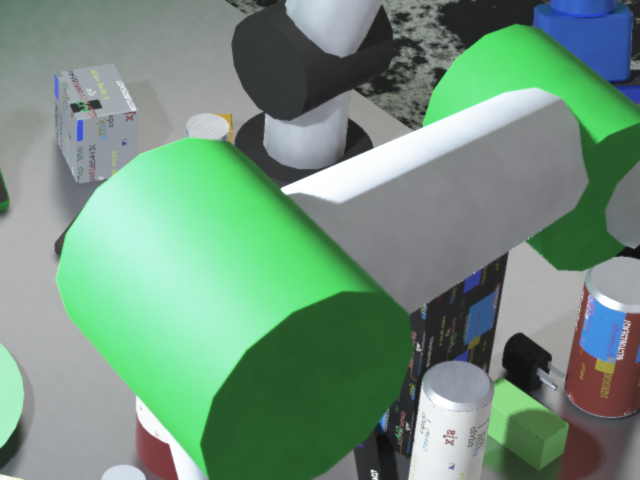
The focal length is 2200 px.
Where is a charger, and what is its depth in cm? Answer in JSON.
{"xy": [529, 362], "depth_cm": 178.2}
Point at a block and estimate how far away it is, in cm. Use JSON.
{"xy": [526, 425], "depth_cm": 172.1}
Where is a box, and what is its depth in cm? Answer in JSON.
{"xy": [95, 121], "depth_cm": 192.5}
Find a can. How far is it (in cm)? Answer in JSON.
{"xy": [607, 341], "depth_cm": 172.6}
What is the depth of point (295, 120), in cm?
191.5
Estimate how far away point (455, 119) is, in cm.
119.7
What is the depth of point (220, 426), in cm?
87.9
